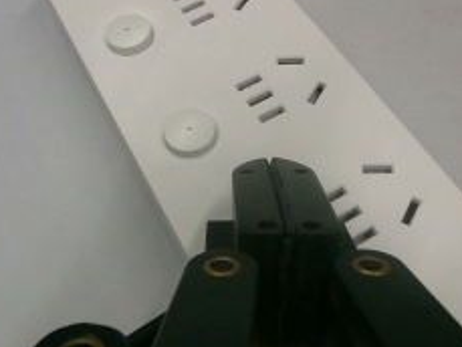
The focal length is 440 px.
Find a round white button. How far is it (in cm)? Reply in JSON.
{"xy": [130, 29], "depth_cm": 13.4}
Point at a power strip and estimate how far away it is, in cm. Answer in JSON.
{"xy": [231, 87], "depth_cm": 12.5}
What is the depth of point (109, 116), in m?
0.128
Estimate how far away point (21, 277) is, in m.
0.139
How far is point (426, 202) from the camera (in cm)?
10.8
